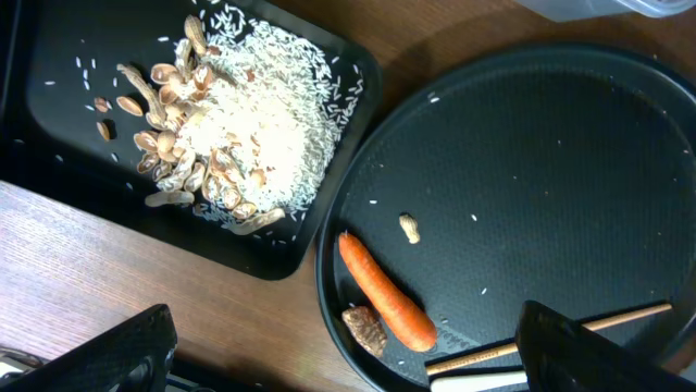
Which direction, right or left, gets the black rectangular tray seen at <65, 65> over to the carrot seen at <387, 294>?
Right
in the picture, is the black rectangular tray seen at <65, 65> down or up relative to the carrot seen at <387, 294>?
Up
